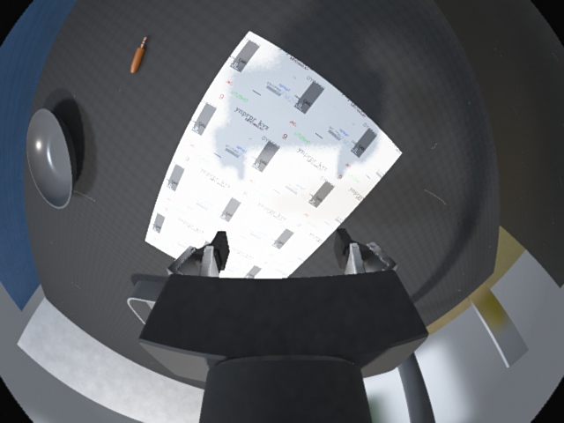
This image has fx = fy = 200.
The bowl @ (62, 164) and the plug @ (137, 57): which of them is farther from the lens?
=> bowl
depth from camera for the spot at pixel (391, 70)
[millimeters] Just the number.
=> 156
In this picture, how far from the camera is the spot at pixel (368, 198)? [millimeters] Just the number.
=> 231
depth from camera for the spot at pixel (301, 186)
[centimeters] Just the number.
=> 22.1
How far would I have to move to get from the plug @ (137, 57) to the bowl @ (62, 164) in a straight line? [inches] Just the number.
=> 8.5
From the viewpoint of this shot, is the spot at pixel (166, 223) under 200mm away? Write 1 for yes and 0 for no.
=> 0
